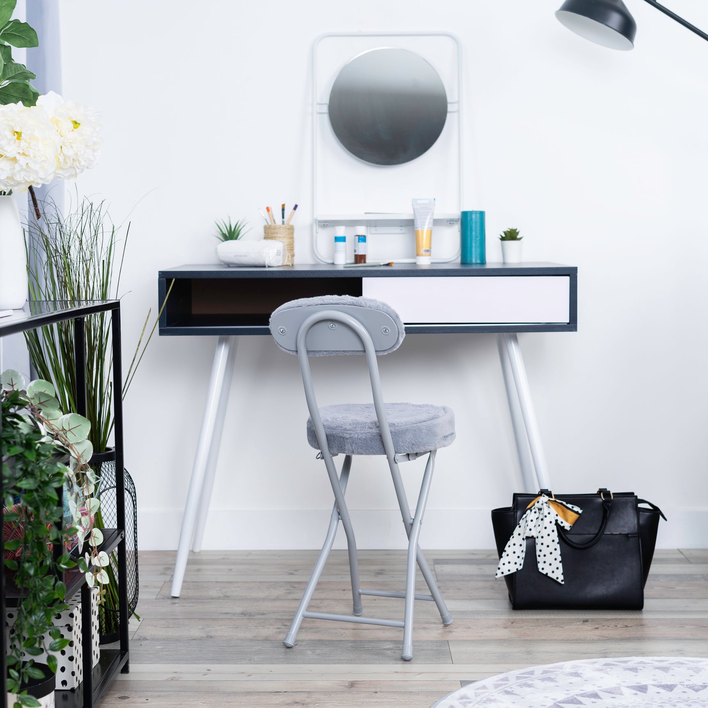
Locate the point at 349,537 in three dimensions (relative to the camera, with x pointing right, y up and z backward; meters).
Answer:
(-0.01, -0.45, -1.87)

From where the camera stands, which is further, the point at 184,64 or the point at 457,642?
the point at 184,64

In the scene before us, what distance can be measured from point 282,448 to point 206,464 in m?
0.34

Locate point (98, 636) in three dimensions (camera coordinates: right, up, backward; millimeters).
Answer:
(-540, -597, -1606)

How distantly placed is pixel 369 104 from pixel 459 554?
1.48 m

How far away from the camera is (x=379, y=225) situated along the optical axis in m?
2.49

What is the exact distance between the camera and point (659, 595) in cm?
212

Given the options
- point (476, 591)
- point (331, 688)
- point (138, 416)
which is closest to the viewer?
point (331, 688)

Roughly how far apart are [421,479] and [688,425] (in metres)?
0.90

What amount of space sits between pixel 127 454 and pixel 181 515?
274mm

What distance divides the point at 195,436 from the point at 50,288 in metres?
0.67

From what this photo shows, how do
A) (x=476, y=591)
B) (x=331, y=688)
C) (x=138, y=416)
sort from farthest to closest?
(x=138, y=416) > (x=476, y=591) > (x=331, y=688)

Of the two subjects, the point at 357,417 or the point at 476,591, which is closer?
the point at 357,417

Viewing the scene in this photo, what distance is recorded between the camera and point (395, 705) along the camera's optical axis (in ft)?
5.07

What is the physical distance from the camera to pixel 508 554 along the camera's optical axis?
198 cm

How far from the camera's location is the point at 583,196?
97.0 inches

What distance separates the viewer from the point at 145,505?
101 inches

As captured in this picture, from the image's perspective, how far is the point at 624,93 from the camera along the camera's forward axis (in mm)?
2428

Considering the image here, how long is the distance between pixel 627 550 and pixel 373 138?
144 cm

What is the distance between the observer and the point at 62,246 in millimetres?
1734

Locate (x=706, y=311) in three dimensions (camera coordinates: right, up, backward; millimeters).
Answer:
(1151, 139, -2486)

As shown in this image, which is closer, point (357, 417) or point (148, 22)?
point (357, 417)

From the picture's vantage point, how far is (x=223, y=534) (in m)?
2.55
